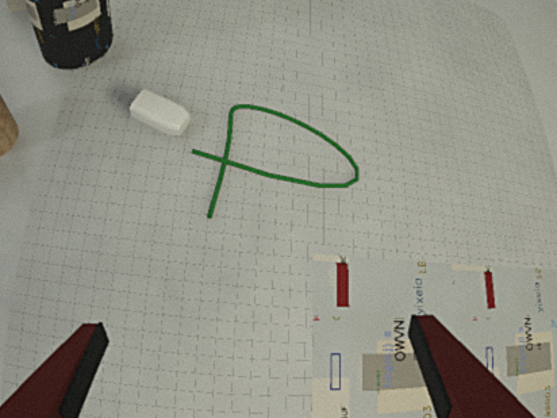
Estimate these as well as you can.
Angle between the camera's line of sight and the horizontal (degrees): 65 degrees
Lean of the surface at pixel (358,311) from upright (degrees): 90 degrees
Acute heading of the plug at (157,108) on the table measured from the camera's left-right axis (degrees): 24 degrees
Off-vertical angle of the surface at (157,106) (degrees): 90 degrees
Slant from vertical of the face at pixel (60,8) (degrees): 0 degrees
